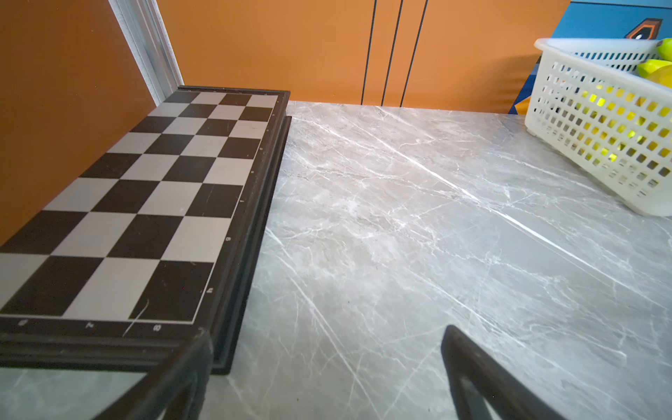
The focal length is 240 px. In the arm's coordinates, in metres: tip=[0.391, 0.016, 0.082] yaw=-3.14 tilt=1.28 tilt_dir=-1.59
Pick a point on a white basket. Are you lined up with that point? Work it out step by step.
White basket: pixel (598, 112)
Spot straight below the gripper: (322, 383)
Error right in the picture ≈ 0.304 m
Error up in the picture ≈ 0.225 m
Picture right, in the arm's axes = (cos(yaw), sin(yaw)) = (cos(-3.14), sin(-3.14)) = (-1.000, -0.002)
Picture up, in the arm's axes = (-sin(yaw), cos(yaw)) = (0.002, -1.000)
Move = error right · picture right + error up · picture up = 0.304 · (-1.000, -0.002) + 0.225 · (0.002, -1.000) = (-0.304, -0.226) m
Goal = tip + move = (0.391, 0.016) + (-0.304, -0.226) = (0.087, -0.210) m
Distance to move = √((-0.304)² + (-0.226)²) = 0.379 m
Lined up (within 0.02 m)? 0.379 ≥ 0.02, so no
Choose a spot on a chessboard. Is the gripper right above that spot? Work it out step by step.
Chessboard: pixel (127, 267)
Spot straight below the gripper: (322, 383)
Error right in the picture ≈ -0.125 m
Error up in the picture ≈ 0.049 m
Picture right, in the arm's axes = (cos(yaw), sin(yaw)) = (cos(-3.14), sin(-3.14)) = (-1.000, -0.002)
Picture up, in the arm's axes = (-sin(yaw), cos(yaw)) = (0.002, -1.000)
Move = error right · picture right + error up · picture up = -0.125 · (-1.000, -0.002) + 0.049 · (0.002, -1.000) = (0.125, -0.049) m
Goal = tip + move = (0.391, 0.016) + (0.125, -0.049) = (0.516, -0.033) m
Distance to move = √(0.125² + (-0.049)²) = 0.134 m
Lined up (within 0.02 m)? 0.134 ≥ 0.02, so no
